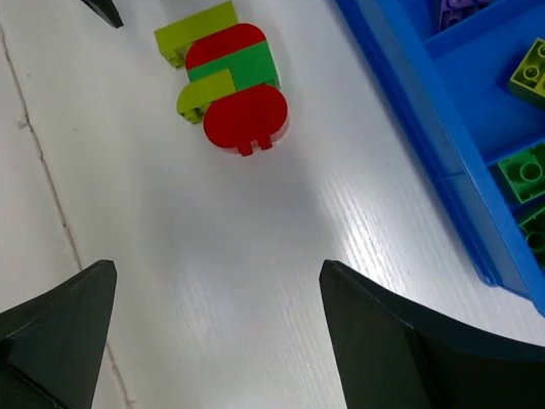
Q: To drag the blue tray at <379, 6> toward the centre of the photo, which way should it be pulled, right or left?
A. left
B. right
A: A. left
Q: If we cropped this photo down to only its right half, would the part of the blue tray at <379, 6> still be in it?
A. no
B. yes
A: B. yes
